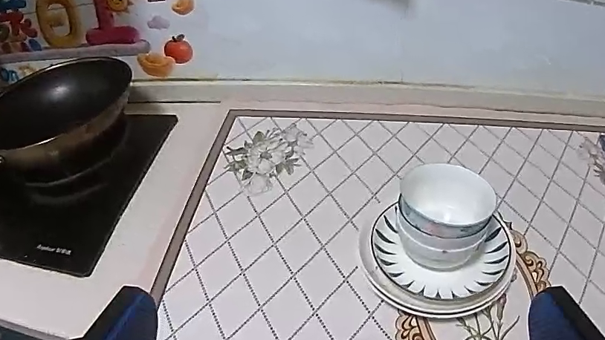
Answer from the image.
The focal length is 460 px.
Where should a robot be, left or right of the wok, to push it away from the side edge of the picture it's nearest?
[A] right
[B] left
Answer:
B
With x increasing rightward, is the step dx from the image centre to the white bowl near 447,200 positive?
[A] yes
[B] no
Answer:
A
Would panning the wrist camera slightly left bring the wok nearer the image centre?
[A] yes
[B] no
Answer:
A
